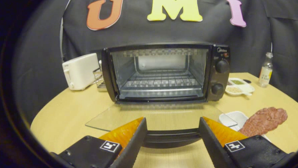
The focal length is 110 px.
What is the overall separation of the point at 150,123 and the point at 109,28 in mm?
679

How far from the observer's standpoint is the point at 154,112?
0.963 ft

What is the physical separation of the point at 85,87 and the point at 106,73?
310 mm

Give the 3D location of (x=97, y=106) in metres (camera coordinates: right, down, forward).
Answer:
(-0.187, 0.092, 0.337)

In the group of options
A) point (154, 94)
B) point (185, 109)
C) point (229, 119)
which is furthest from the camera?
point (154, 94)

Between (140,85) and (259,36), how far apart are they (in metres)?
1.018

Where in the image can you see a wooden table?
[68,112]

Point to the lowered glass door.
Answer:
(157, 118)

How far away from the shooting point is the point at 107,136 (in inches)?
3.81

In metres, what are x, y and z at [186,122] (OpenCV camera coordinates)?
(0.086, 0.112, 0.238)

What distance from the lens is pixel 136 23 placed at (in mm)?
565

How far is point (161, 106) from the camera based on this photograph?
0.321m

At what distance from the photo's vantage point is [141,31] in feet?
1.909

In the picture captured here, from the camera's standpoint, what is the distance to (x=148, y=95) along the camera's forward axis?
327mm

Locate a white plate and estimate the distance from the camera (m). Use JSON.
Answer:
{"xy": [234, 119], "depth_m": 0.169}

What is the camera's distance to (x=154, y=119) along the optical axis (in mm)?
265

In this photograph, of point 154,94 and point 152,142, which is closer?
point 152,142

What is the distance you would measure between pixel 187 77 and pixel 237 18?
68.4 centimetres

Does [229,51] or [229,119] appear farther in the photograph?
[229,51]

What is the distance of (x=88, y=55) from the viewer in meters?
0.510
